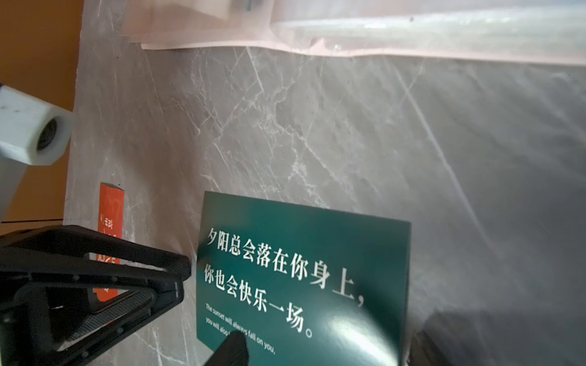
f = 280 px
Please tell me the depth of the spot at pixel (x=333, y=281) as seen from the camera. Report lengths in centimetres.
12.0 centimetres.
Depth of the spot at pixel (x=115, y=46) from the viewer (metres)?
0.361 metres.
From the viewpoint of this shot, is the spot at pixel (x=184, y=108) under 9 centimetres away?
No.
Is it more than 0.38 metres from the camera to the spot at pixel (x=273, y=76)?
No.
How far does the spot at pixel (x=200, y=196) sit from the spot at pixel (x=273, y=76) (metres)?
0.096 metres.
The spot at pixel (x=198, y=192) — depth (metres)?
0.207 metres.
